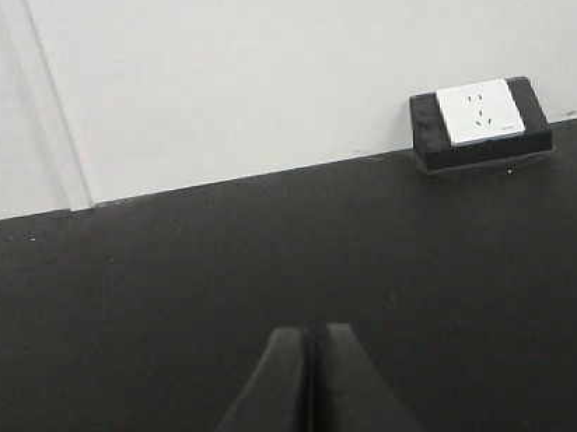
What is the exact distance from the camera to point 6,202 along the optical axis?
88.4 cm

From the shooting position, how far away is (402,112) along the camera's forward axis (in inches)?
33.72

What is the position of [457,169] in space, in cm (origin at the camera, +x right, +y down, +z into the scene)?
(19.1, -5.2, 77.7)

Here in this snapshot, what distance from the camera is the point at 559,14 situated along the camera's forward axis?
2.663ft

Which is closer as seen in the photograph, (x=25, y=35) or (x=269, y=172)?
(x=25, y=35)

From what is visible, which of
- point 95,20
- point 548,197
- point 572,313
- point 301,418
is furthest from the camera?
point 95,20

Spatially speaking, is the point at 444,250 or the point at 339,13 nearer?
the point at 444,250

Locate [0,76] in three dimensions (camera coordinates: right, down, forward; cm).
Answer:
(-33.4, -16.3, 81.9)

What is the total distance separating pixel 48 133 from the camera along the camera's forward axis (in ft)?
2.772

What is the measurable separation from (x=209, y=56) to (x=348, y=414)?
2.531ft

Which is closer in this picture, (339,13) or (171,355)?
(171,355)

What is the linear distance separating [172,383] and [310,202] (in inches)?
12.26

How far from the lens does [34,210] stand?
0.886 m

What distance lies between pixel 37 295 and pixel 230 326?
209mm

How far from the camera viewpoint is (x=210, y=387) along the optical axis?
0.499m

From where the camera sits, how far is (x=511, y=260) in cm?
58.1

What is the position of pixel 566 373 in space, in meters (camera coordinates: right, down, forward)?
(0.178, 0.101, 0.444)

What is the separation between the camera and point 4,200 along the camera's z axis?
884mm

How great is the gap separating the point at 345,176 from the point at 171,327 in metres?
0.320

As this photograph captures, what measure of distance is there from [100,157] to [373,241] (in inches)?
15.28

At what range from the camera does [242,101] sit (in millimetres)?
845

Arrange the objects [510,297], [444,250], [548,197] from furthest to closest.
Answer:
[548,197], [444,250], [510,297]

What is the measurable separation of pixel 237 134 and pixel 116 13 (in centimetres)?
19.7
